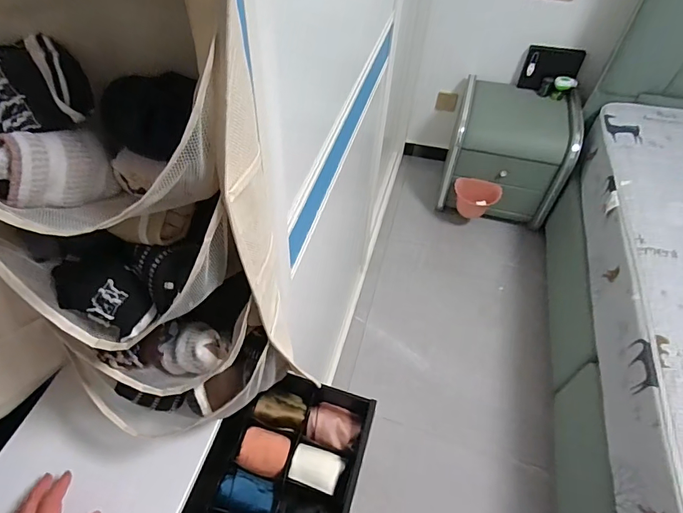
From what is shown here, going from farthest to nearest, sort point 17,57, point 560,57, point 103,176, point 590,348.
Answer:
point 560,57, point 590,348, point 103,176, point 17,57

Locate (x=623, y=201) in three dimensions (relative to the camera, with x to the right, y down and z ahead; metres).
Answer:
(0.831, -0.165, 1.388)

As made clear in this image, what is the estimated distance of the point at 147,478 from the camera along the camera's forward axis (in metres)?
0.496

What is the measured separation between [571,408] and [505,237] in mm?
854

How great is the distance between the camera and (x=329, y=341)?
1473mm

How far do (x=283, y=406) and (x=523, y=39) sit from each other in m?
1.849

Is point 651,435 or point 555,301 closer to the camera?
point 651,435

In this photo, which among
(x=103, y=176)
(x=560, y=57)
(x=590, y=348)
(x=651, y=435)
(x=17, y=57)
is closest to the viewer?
(x=17, y=57)

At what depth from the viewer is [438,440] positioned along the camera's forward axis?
5.062ft

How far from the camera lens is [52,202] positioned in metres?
0.278

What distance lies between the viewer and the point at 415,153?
2.263 metres

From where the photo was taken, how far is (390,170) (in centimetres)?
219.0

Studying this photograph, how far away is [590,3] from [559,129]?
1.524 ft

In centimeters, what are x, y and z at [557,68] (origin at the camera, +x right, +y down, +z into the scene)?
(86.1, -75.6, 184.9)

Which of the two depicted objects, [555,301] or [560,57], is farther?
[560,57]

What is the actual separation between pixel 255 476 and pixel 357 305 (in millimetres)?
1159

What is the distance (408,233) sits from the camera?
2022 millimetres

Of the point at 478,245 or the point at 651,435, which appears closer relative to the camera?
the point at 651,435

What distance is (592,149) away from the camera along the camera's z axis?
1.705 metres

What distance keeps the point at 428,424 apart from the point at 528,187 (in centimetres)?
100.6

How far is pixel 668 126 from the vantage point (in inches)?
64.41

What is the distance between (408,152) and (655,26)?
1018 millimetres

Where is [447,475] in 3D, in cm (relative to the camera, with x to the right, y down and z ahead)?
(34.8, 73.6, 150.1)
